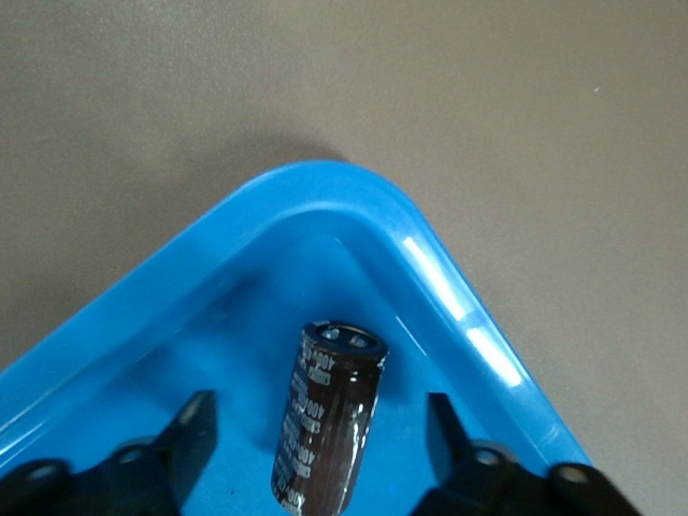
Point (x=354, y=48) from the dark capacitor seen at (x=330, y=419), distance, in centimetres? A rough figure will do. 12 centimetres
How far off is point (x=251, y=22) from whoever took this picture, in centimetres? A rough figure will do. 13 centimetres
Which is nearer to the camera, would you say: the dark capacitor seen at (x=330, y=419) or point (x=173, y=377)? the dark capacitor seen at (x=330, y=419)
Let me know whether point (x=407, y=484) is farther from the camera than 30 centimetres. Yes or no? no
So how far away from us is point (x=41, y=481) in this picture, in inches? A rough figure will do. 4 inches
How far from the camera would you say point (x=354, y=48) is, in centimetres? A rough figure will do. 14 centimetres
